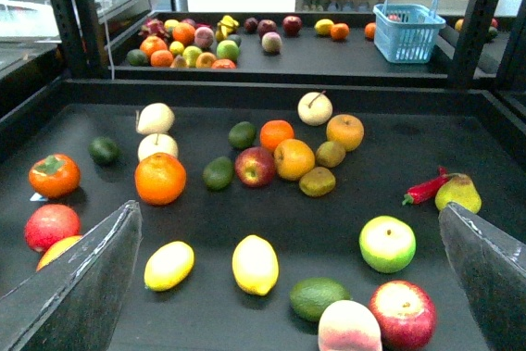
Q1. If the lemon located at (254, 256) were moved to the other side of the green apple located at (388, 240), which way would it travel in the picture, right or left?
A1. Right

Q2. If I want a cropped picture showing the red apple located at (404, 311) without the lemon, should I cut from the right or left side?
A2. Left

Q3. A horizontal line sweeps up the photo from the bottom edge. Which of the red apple located at (404, 311) or the lemon does it touch first?
A3. The red apple

Q4. If this photo were flipped upside down, would the lemon appear below the red apple located at (404, 311)?
A4. Yes

